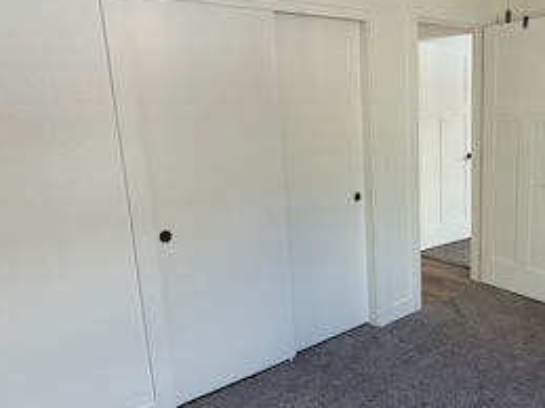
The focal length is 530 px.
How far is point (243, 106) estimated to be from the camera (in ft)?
8.40

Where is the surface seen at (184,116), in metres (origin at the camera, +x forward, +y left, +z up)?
(2.43, 0.35, 0.38)

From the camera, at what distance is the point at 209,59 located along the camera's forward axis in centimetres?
245

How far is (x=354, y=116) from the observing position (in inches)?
117

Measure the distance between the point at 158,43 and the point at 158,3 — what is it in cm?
16

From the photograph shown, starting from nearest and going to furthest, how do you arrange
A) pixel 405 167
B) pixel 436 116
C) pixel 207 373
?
pixel 207 373 → pixel 405 167 → pixel 436 116

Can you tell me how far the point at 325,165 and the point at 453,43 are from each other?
2540 millimetres

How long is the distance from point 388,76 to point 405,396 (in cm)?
174

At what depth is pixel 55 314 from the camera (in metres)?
2.23

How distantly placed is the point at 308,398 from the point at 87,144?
149 centimetres

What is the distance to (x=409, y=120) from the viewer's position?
3.11 m

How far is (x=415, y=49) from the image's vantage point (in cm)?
305

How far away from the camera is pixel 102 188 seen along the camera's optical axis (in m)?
2.24

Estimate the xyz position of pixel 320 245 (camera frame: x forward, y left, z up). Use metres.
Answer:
(3.02, -0.30, -0.23)

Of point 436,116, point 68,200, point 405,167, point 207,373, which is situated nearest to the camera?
point 68,200

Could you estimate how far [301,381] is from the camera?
8.88 feet

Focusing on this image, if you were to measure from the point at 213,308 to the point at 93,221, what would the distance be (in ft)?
2.37

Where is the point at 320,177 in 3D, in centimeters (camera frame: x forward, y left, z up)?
(294, -29, 15)

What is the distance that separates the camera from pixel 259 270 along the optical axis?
2765mm

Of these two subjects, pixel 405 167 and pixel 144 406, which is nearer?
pixel 144 406

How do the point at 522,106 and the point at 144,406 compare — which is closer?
the point at 144,406

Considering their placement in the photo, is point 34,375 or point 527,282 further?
point 527,282

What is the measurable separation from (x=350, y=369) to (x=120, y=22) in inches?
76.3
